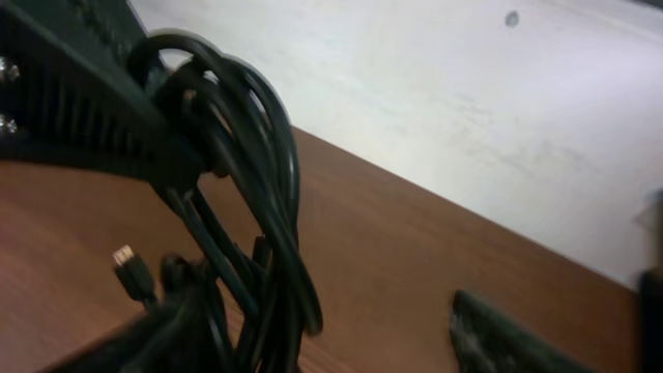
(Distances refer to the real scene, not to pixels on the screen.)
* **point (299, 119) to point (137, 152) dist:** 608 millimeters
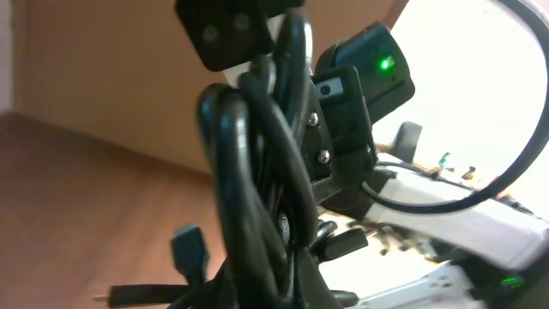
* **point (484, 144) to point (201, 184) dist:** 2611 millimeters
